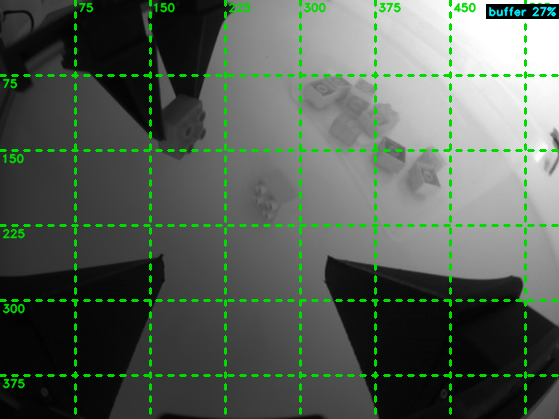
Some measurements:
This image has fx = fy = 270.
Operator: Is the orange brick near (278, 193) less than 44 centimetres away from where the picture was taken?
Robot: Yes
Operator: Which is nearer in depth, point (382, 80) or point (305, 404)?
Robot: Point (305, 404)
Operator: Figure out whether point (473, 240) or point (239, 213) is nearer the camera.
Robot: Point (239, 213)
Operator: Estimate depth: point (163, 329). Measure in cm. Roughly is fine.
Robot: 16 centimetres
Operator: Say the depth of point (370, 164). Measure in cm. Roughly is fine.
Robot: 29 centimetres
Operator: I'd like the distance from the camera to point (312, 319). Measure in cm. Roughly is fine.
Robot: 19 centimetres
